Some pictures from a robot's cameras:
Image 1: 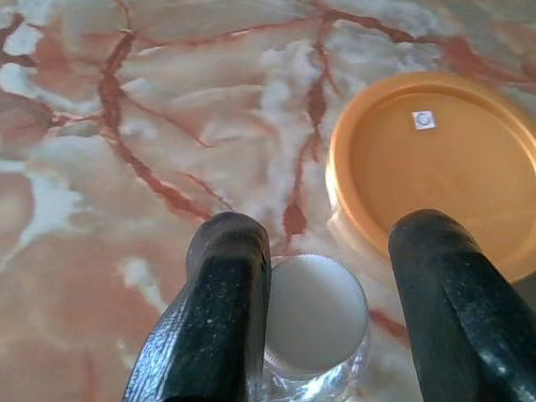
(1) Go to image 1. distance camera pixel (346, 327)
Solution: ~0.094m
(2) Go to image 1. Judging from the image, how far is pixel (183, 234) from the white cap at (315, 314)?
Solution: ~0.179m
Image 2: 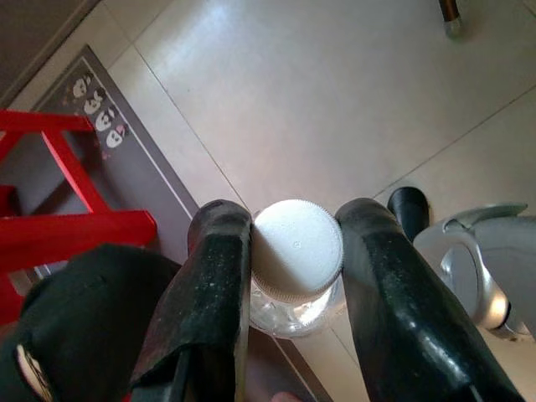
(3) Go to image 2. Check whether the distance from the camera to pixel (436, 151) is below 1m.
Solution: yes
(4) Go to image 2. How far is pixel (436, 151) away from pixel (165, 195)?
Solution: ~0.562m
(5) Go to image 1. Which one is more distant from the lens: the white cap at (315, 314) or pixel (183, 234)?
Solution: pixel (183, 234)
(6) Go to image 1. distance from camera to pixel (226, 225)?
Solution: ~0.103m
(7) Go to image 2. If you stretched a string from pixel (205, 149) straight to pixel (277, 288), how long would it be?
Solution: ~0.670m
